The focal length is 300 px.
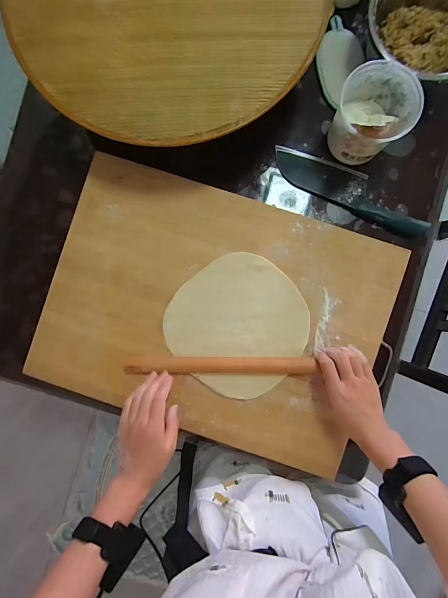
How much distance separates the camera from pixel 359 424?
0.441 m

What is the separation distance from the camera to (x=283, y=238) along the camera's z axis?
514mm

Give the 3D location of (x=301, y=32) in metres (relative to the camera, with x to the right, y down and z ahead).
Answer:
(0.104, -0.355, 0.405)

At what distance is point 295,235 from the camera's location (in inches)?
20.27

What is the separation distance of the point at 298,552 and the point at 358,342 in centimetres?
30.8

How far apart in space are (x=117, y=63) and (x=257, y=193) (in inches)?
10.97

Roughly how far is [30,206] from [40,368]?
28.8 cm

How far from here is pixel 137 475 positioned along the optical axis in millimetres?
409

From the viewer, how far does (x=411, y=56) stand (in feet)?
1.618

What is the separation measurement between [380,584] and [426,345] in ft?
2.105

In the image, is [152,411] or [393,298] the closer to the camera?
[152,411]

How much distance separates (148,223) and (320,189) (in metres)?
0.307

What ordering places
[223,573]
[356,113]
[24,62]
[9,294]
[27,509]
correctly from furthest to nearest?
1. [27,509]
2. [9,294]
3. [356,113]
4. [24,62]
5. [223,573]

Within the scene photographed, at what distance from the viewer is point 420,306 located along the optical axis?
815 mm

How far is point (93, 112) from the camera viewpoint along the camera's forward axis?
420mm

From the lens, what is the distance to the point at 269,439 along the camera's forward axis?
525mm

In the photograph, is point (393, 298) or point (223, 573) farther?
point (393, 298)

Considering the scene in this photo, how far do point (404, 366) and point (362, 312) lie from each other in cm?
40.9

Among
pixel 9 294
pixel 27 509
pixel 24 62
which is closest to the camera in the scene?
pixel 24 62

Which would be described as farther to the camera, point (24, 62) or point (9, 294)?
point (9, 294)

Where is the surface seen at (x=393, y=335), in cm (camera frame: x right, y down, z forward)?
(30.5, 6.5, 54.5)

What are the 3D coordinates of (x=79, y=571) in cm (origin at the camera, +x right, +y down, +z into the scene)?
(-16.0, 30.1, 33.6)

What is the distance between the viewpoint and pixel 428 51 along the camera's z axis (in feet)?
1.612
